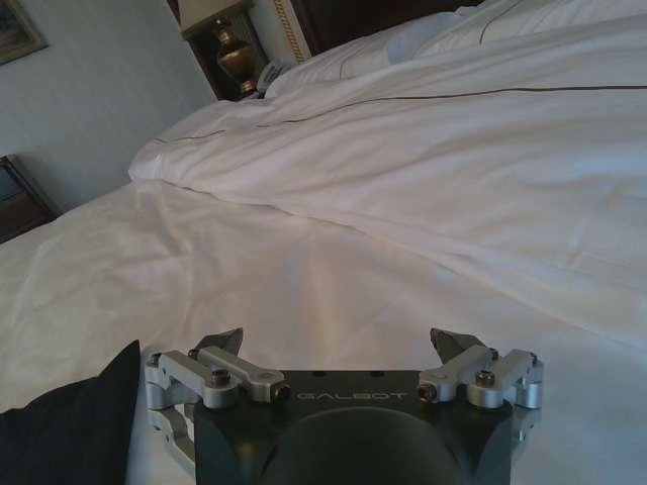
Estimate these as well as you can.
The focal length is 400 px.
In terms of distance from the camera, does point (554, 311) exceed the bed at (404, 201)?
No.
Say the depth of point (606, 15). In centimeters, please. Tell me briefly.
The camera sees point (606, 15) at a depth of 63.7 centimeters.
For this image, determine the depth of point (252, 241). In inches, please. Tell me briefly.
The depth of point (252, 241) is 20.8 inches.
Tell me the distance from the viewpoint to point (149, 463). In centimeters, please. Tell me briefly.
Point (149, 463) appears at a camera distance of 28.4 centimeters.
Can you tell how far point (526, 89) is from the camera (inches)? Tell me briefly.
In this image, the depth of point (526, 89) is roughly 14.5 inches.
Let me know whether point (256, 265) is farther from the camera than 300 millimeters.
Yes.
